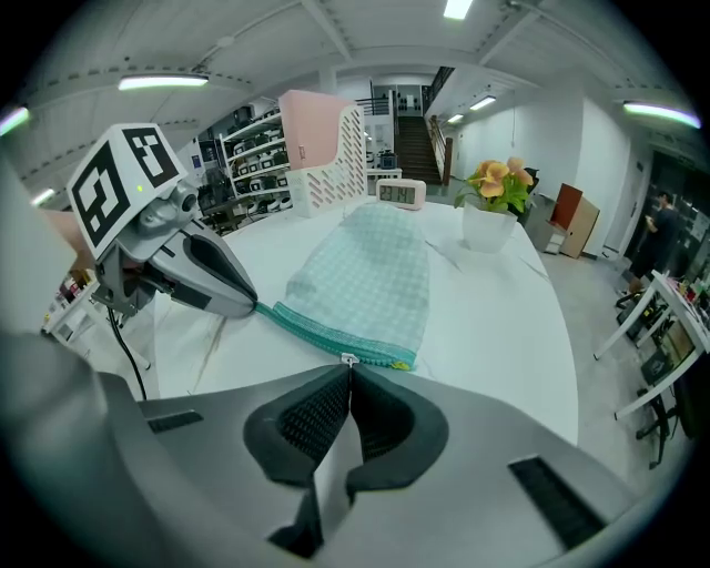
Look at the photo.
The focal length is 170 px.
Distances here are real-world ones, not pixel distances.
From the spot at pixel [235, 143] to the spot at pixel [445, 280] it is 4.2 m.
The spot at pixel [445, 280] sits 0.2 m from the camera.
Checking the spot at pixel [507, 310] against the spot at pixel [275, 182], the one with less depth is the spot at pixel [507, 310].
Between the spot at pixel [412, 168] and the spot at pixel [254, 171], the one closer to the camera is the spot at pixel [254, 171].
The camera's distance to the spot at pixel [255, 182] comes out to 2.7 m.
The depth at the spot at pixel [235, 143] is 2.3 m.
